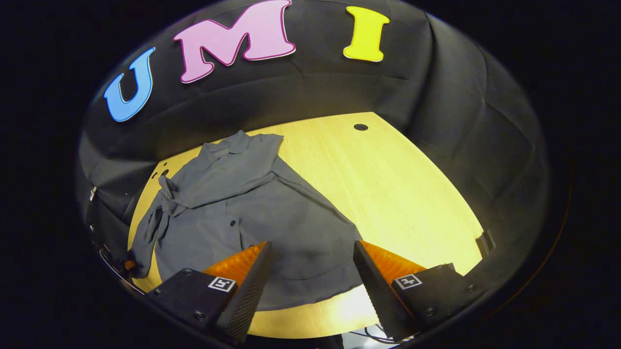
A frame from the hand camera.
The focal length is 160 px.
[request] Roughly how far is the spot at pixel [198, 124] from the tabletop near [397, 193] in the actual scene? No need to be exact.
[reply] 70 centimeters.
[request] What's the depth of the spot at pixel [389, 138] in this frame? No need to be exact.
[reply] 51 centimeters.
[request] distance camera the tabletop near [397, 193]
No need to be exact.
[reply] 34 centimeters.
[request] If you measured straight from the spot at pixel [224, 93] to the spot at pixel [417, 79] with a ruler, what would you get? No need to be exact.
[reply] 79 centimeters.
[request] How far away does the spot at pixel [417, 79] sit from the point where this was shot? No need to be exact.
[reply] 47 centimeters.
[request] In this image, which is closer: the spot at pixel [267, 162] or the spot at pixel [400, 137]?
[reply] The spot at pixel [267, 162].
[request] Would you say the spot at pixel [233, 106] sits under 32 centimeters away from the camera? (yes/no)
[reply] No.
